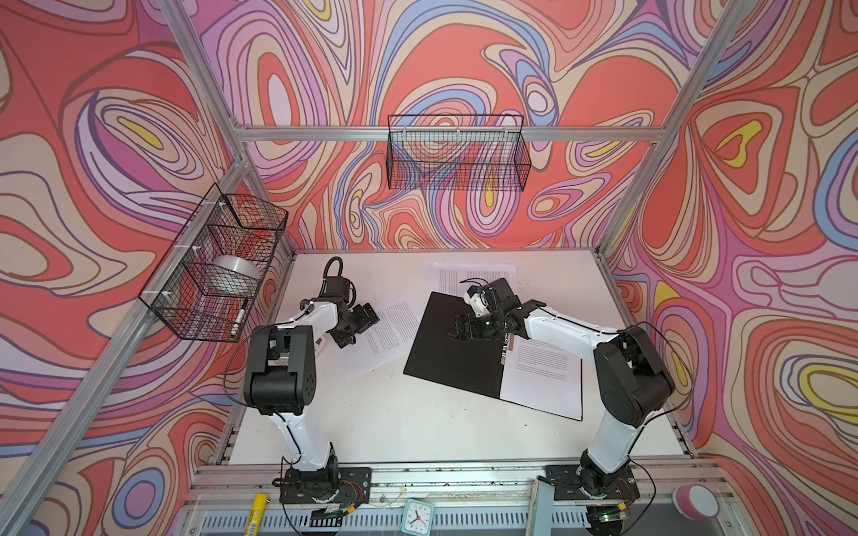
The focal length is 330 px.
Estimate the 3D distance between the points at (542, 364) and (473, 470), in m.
0.346
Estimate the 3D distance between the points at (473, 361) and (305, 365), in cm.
54.9
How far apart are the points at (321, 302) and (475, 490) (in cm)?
55.1
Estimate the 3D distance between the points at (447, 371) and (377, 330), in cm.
25.3
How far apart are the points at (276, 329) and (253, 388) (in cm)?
9.6
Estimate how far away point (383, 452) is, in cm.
112.9
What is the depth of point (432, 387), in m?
0.900
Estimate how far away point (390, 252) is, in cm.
127.7
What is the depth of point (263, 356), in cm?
51.0
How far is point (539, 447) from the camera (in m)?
0.828
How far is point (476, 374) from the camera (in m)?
0.921
